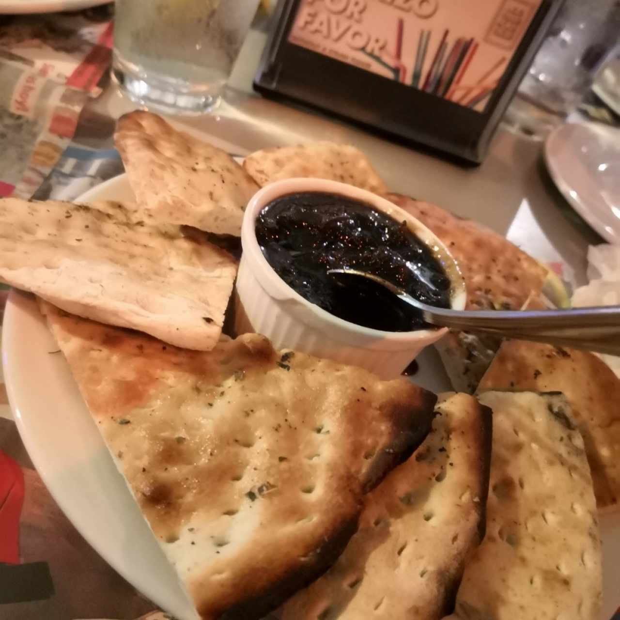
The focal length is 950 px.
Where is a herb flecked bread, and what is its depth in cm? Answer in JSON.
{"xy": [243, 452], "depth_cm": 27.2}
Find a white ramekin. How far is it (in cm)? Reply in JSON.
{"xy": [309, 318], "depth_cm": 30.5}
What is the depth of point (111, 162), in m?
0.39
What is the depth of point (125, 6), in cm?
40.6
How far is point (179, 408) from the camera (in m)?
0.28
